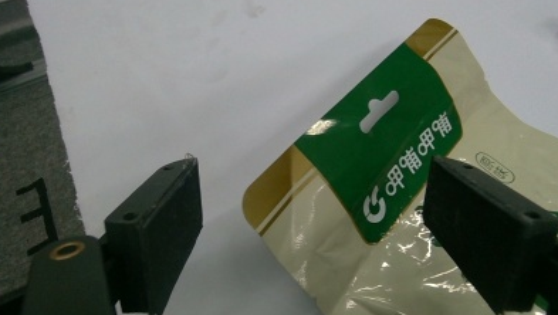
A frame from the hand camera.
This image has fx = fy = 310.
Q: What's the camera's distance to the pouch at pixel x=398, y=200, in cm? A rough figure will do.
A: 12
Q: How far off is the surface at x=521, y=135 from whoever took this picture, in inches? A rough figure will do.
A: 6
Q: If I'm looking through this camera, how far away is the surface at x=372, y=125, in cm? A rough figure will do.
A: 11
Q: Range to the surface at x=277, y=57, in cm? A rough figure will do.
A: 17
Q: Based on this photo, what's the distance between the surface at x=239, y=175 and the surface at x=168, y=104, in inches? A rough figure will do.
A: 2
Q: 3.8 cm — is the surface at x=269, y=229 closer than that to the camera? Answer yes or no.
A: no
